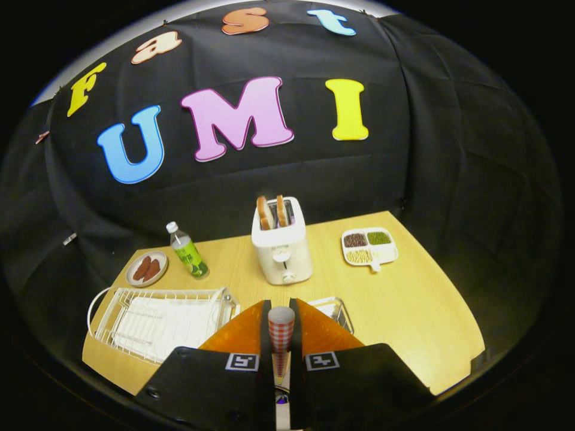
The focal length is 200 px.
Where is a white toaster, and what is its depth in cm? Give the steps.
Position in the image: (281, 246)
Edge pixels: (254, 248), (306, 235)
Size in the image = sqrt((306 - 254)^2 + (248 - 235)^2) = 54 px
Actual size ≈ 11.3 cm
Distance from the camera = focal length * actual size / size in the image = 200 * 11.3 / 54 = 41.9 cm
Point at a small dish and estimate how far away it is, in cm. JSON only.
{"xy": [156, 253], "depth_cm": 66.1}
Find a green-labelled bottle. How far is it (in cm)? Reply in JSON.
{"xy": [182, 244], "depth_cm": 47.0}
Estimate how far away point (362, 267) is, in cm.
47.5
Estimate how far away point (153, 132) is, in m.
0.507
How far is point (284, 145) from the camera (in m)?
0.631
